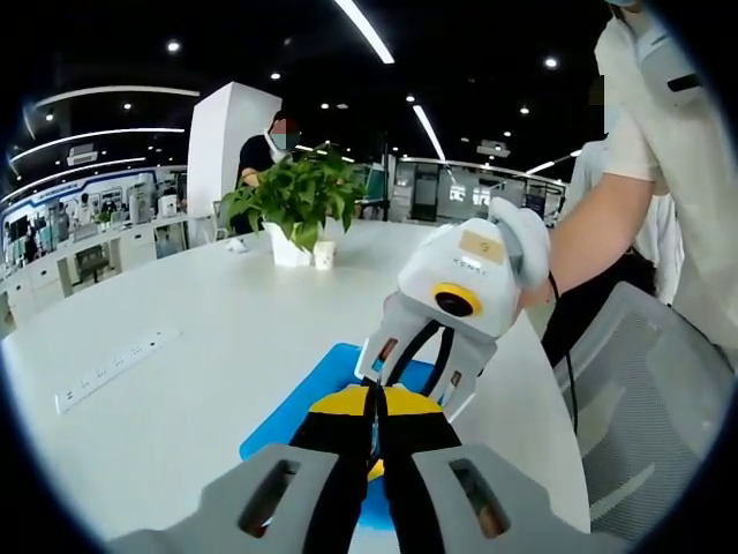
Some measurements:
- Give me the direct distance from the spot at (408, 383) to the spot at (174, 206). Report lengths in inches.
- about 142.2 in
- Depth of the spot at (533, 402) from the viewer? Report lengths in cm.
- about 22.1 cm
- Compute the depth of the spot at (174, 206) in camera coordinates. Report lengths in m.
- about 2.364 m
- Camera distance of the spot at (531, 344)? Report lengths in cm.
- about 33.8 cm
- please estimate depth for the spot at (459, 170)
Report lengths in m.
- about 4.537 m
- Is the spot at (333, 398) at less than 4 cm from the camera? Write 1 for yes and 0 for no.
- 0
